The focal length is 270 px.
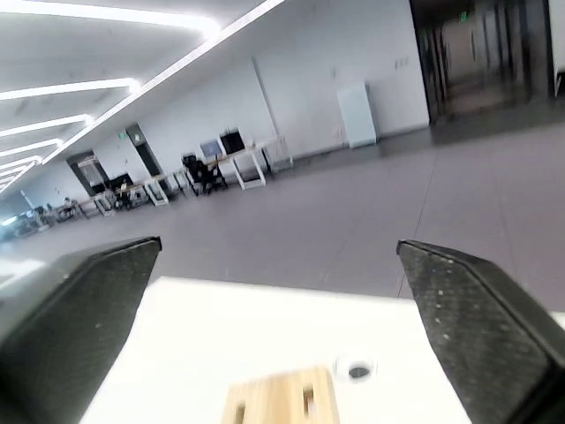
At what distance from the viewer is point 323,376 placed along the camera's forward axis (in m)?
0.366

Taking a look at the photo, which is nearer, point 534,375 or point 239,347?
point 534,375

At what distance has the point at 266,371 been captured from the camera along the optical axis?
40.8 cm

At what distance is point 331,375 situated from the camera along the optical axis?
36.6 cm

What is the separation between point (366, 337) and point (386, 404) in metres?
0.101

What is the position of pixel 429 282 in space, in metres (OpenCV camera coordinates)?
(0.044, 0.016, 0.080)

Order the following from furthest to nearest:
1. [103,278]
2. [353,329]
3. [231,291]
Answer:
[231,291] → [353,329] → [103,278]

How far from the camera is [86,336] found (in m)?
0.062

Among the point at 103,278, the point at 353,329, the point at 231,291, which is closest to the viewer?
the point at 103,278

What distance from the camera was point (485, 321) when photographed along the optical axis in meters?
0.059

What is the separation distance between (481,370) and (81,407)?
0.092 m

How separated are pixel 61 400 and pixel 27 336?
0.058 ft

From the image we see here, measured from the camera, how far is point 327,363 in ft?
1.265

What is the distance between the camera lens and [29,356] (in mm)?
49

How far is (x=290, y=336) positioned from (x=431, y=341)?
1.334 feet

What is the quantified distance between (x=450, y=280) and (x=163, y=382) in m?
0.519

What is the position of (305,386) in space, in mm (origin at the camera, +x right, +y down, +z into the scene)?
(32, 215, 362)

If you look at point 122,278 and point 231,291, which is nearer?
point 122,278

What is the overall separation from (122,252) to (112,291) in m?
0.011

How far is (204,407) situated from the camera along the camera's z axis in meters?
0.387

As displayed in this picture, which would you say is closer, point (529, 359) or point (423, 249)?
point (529, 359)

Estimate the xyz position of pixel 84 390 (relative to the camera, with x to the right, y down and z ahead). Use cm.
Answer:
(-4.6, 3.8, 6.2)

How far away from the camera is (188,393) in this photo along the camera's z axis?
418mm
